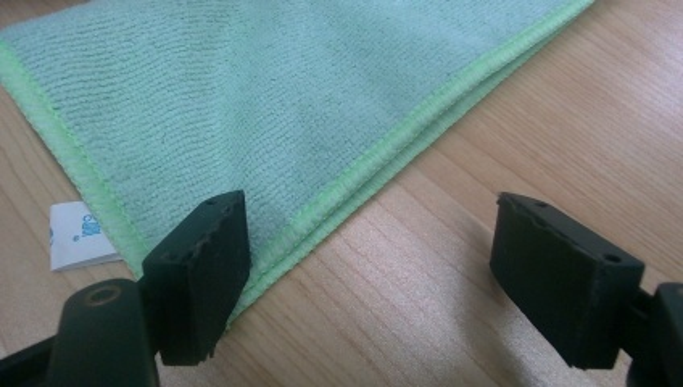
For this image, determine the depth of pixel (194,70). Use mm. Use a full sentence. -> From the viewpoint of this photo, pixel (194,70) is 125 mm away.
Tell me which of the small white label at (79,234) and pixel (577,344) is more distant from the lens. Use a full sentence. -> Of the small white label at (79,234) and pixel (577,344), the one sitting further away is the small white label at (79,234).
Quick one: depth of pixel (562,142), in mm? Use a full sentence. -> Pixel (562,142) has a depth from the camera of 122 mm.
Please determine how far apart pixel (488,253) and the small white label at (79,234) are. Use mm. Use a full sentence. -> The actual distance between pixel (488,253) and the small white label at (79,234) is close to 125 mm.
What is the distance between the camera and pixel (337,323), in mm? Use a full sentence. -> The range from the camera to pixel (337,323) is 97 mm.
